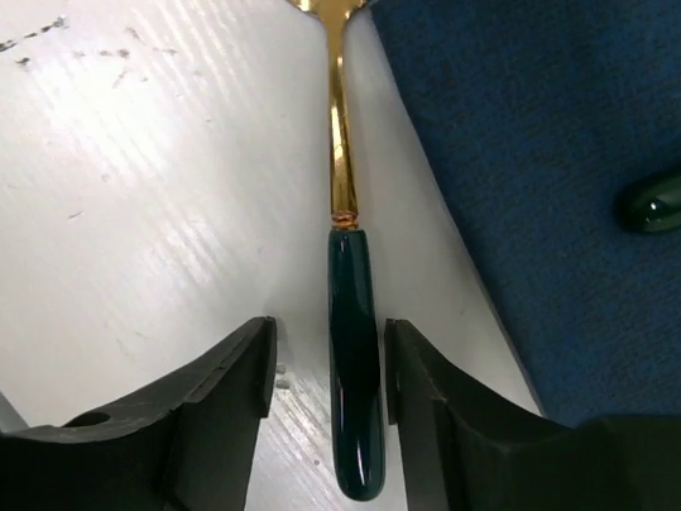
(1) Compared with the surface at (12, 307), is the surface at (637, 471) closer to the camera? Reply YES or NO.
Solution: YES
(2) Work out how far the surface at (401, 116) is from the camera's viewpoint.
Solution: Around 13.4 cm
(3) Compute the depth of the surface at (236, 477) in camera coordinates.
Solution: Around 10.6 cm
(4) What's the distance to the surface at (133, 285) from the camera position?
Solution: Around 15.0 cm
(5) Judge whether the surface at (363, 256) lies more than 20 cm away from the camera. Reply YES or NO.
Solution: NO
(6) What's the camera's distance to the surface at (277, 401)?
Solution: Around 15.6 cm
(7) In the actual world, the surface at (12, 307) is how far from the surface at (277, 401)?
Solution: Around 8.7 cm
